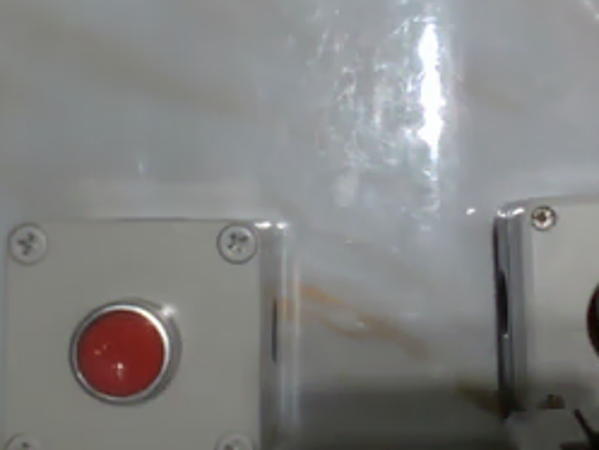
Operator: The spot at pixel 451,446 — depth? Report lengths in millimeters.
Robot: approximately 397 millimeters
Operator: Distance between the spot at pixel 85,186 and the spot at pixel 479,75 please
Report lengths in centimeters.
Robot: approximately 15.0 centimeters
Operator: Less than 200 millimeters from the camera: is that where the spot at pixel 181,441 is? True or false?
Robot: false
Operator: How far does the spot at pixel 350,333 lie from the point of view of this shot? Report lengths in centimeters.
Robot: approximately 40.0 centimeters
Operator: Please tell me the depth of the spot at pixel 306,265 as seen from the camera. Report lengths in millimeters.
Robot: approximately 401 millimeters
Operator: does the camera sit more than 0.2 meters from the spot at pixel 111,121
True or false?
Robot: true
